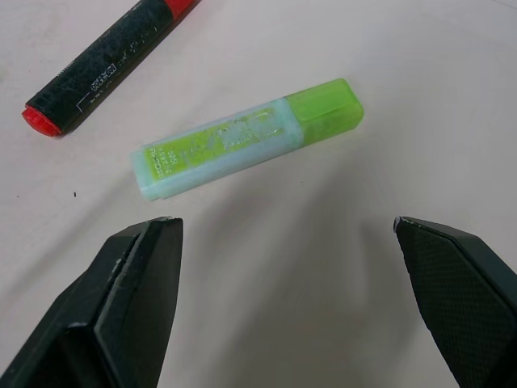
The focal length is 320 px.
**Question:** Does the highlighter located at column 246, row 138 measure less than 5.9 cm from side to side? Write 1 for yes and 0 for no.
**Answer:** 1

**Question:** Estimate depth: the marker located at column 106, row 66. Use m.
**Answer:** 0.146

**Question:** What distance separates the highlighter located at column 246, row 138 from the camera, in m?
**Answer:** 0.137

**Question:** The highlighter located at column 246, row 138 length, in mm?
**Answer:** 102

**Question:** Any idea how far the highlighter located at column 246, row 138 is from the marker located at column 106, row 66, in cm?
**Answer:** 7.4

